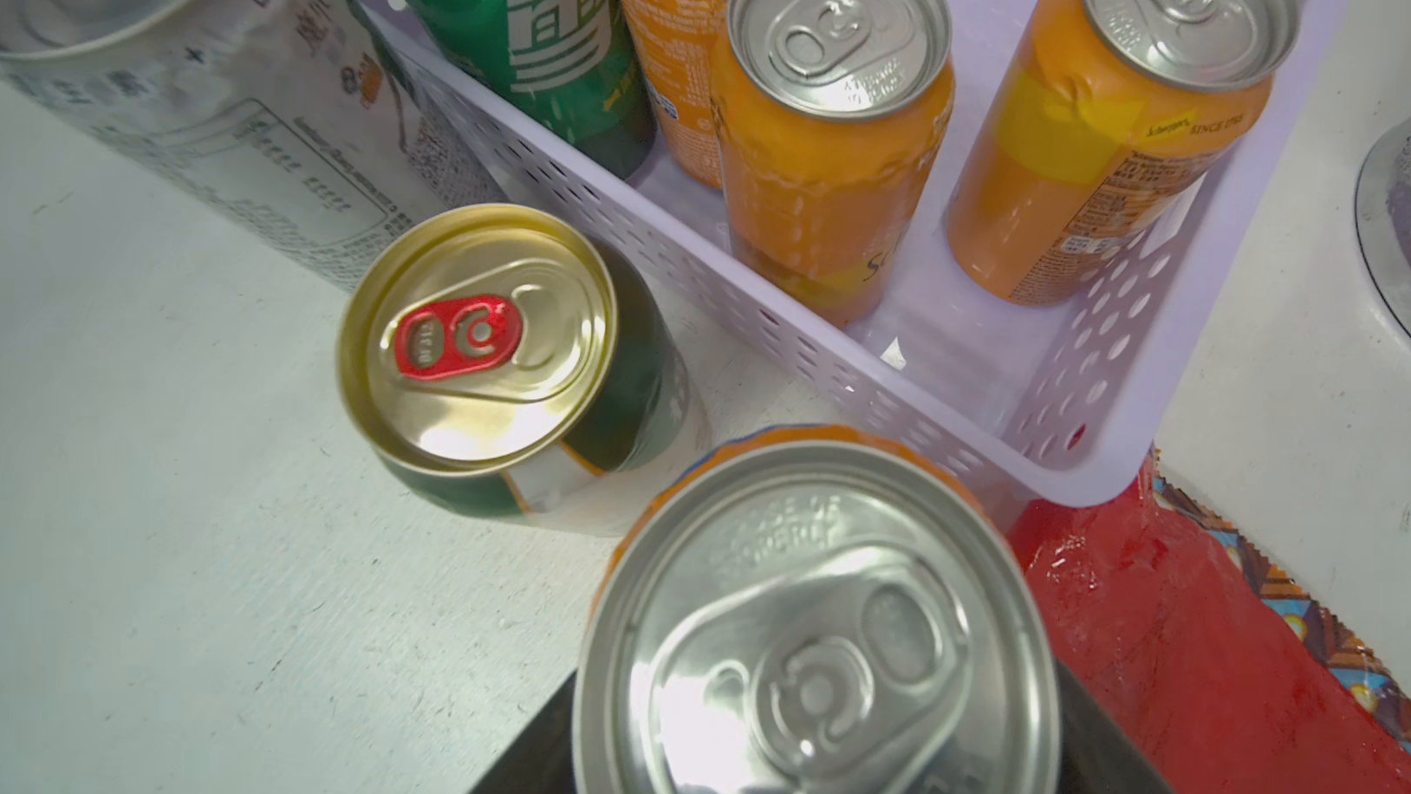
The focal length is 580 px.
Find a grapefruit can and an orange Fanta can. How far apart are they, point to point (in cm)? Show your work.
Grapefruit can: at (1160, 35), depth ≈ 14.2 cm
Orange Fanta can: at (831, 60), depth ≈ 13.6 cm
Gap in the image plane ≈ 8.1 cm
Depth gap = 14.2 − 13.6 = 0.6 cm
Distance = √(gap in the image plane² + depth gap²) = √(8.1² + 0.6²) = 8.1 cm
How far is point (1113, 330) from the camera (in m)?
0.19
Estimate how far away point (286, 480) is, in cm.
21.7
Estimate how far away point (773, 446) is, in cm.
7.8
